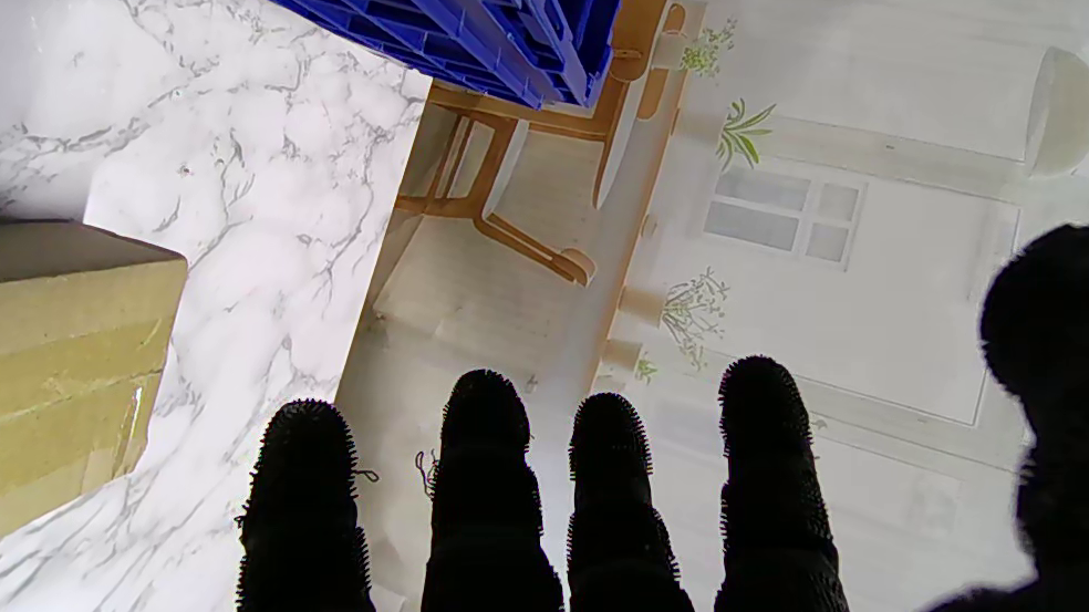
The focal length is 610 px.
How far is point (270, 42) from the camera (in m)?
0.283
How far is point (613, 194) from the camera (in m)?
0.689
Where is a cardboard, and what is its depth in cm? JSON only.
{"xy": [55, 293], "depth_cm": 16.6}
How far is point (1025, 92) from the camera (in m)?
0.616
